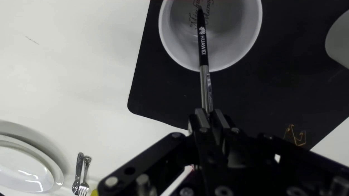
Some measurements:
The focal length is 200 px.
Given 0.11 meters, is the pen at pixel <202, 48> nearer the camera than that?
Nope.
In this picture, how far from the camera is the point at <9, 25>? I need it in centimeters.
I'd estimate 30.6 centimeters.
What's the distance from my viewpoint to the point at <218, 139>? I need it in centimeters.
Estimated at 14.1 centimeters.
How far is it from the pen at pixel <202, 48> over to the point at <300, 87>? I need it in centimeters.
About 22.6 centimeters.
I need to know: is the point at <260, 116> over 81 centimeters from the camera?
Nope.
